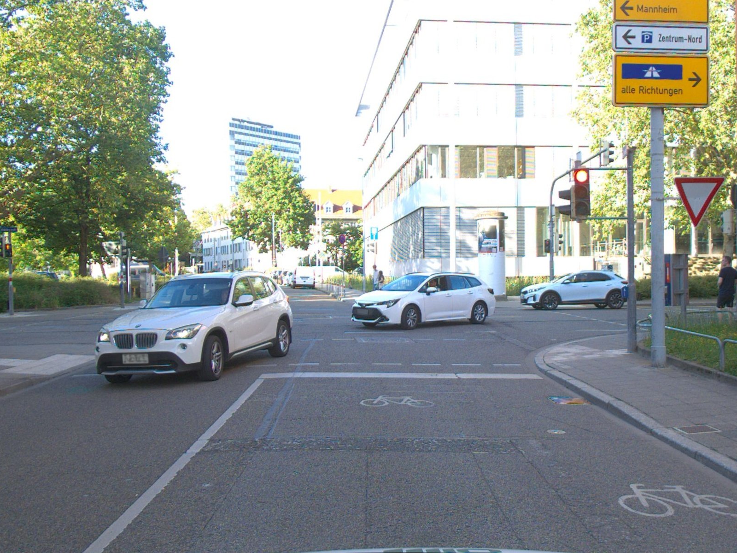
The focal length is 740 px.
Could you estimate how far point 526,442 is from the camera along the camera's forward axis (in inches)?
272

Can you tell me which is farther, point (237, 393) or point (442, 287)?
point (442, 287)

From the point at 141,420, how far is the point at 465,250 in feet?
131

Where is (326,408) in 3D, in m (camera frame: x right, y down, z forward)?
(-0.47, 1.43, 8.52)

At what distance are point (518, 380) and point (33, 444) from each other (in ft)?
21.4

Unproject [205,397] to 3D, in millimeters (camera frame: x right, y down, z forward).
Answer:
(-2060, 1458, 9537)

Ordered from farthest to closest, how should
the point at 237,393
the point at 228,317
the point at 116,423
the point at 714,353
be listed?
1. the point at 228,317
2. the point at 714,353
3. the point at 237,393
4. the point at 116,423

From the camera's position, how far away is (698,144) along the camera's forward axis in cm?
3656

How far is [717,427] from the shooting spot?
7.17m

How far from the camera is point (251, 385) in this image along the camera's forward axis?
34.1 ft

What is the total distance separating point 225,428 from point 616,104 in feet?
23.1

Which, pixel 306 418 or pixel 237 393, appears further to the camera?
pixel 237 393

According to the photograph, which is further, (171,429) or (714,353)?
(714,353)

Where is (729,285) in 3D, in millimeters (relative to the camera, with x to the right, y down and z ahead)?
(9062, 231, 18286)

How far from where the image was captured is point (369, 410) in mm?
8378

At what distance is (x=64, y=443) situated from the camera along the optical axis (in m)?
7.38

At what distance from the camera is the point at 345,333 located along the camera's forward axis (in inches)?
708

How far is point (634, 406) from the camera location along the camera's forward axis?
837 cm

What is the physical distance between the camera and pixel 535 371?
11887 millimetres

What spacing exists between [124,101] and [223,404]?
27121 millimetres

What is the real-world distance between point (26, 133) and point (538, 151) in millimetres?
29575

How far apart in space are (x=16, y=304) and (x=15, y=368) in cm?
2224

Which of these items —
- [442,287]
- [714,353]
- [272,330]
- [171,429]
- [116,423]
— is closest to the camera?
[171,429]
